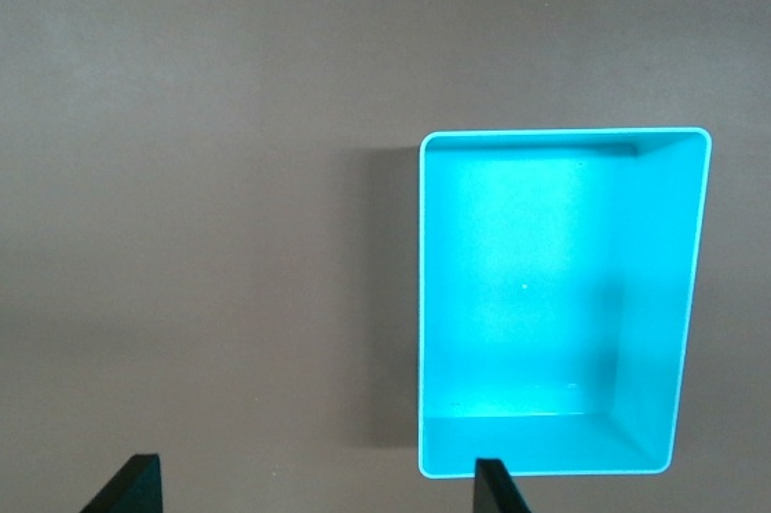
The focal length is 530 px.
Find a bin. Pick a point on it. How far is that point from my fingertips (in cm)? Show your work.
Where the fingertips would meet: pixel (323, 469), depth ≈ 16.4 cm
Bin: pixel (561, 304), depth ≈ 57.0 cm
Forward = object depth − fingertip depth = 57.0 − 16.4 = 40.6 cm
Right of the fingertips ≈ 22.8 cm
Down from the fingertips ≈ -2.9 cm
Distance = √(forward² + right² + down²) = √(40.6² + 22.8² + (-2.9)²) = 46.7 cm
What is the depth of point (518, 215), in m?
0.551
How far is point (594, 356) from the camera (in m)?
0.582
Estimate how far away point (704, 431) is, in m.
0.604
